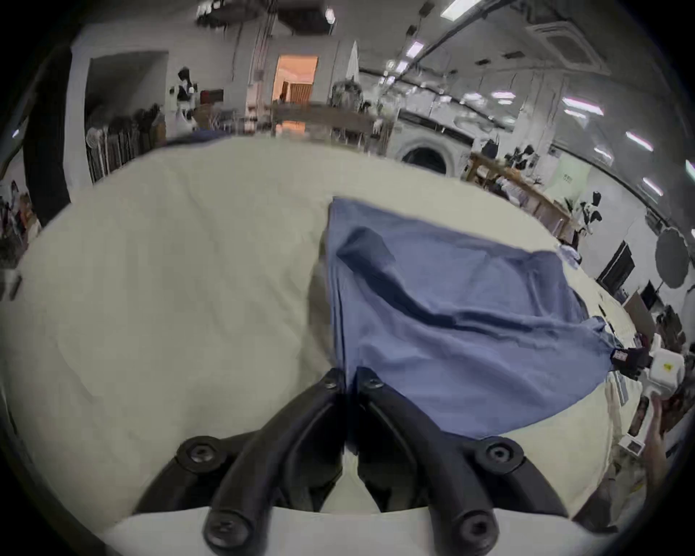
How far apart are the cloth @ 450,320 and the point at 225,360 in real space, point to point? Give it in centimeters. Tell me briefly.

Taking depth into account, the cloth @ 450,320 and the point at 225,360 are 19.8 centimeters apart.

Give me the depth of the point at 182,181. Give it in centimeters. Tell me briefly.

The point at 182,181 is at a depth of 29.4 centimeters.

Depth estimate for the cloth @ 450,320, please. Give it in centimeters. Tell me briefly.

In this image, the depth of the cloth @ 450,320 is roughly 18.2 centimeters.

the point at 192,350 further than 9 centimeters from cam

yes

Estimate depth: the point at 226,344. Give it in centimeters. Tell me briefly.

The point at 226,344 sits 13.3 centimeters from the camera.

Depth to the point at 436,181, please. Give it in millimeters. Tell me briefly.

The estimated depth of the point at 436,181 from the camera is 666 millimeters.

